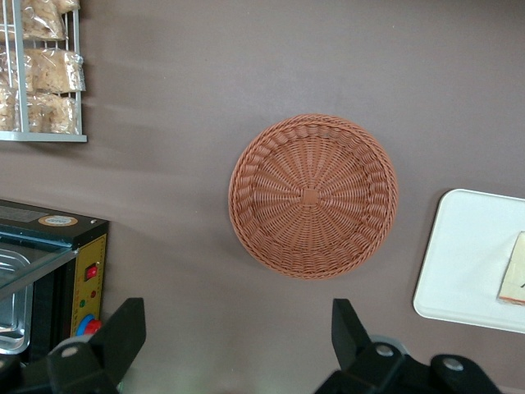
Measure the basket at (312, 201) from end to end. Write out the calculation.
Real span ≈ 28.9 cm
Opposite edges: (229, 196), (397, 196)
Span in the image = 397 - 229 = 168 px
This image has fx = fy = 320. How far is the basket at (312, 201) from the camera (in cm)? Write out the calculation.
Depth = focal length × real span / span in the image = 320 × 28.9 / 168 = 55.0 cm
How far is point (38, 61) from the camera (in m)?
0.541
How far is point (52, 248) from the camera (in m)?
0.519
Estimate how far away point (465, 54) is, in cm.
55.0
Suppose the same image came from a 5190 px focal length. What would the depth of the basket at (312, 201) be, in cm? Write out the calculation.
Depth = focal length × real span / span in the image = 5190 × 28.9 / 168 = 892.8 cm
